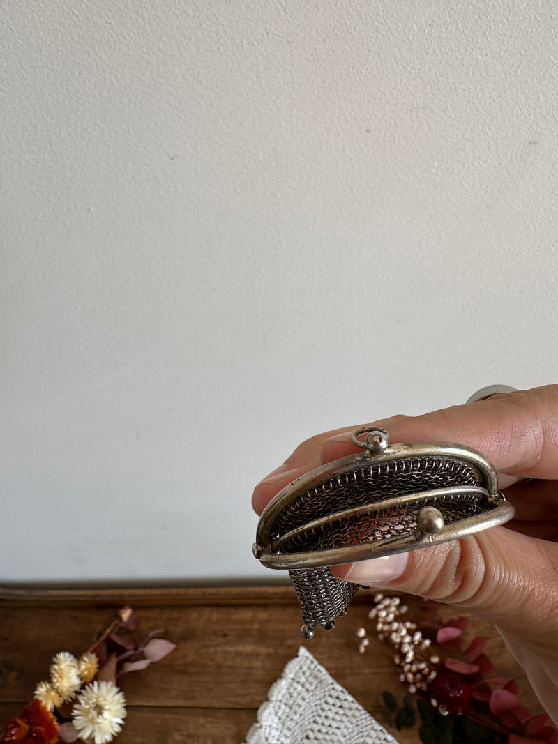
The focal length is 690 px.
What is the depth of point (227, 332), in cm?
23.1
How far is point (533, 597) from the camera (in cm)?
17.7
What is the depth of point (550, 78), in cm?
17.2
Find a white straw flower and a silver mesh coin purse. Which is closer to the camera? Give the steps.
White straw flower: at (65, 675), depth ≈ 28.7 cm
Silver mesh coin purse: at (374, 513), depth ≈ 14.5 cm
Depths: 14.5 < 28.7
Closer: silver mesh coin purse
